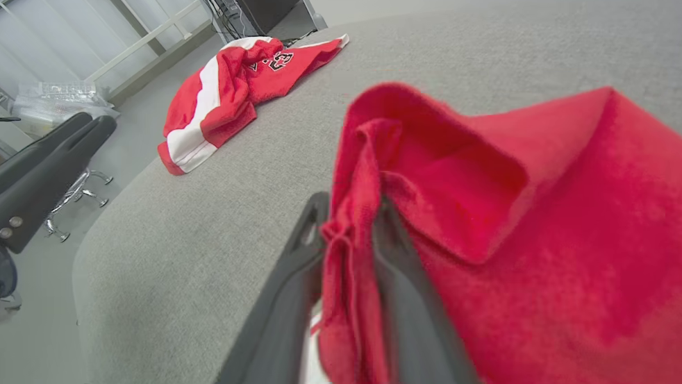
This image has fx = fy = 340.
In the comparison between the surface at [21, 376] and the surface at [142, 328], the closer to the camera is the surface at [142, 328].
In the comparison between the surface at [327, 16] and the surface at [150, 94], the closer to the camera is the surface at [327, 16].
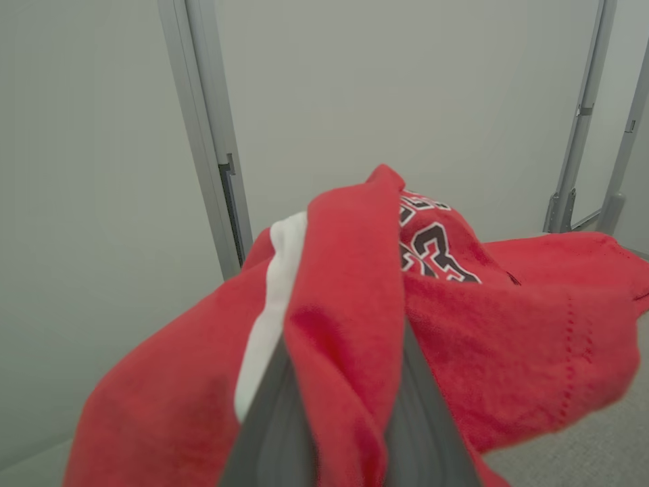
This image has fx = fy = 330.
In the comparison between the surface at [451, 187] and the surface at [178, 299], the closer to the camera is the surface at [178, 299].
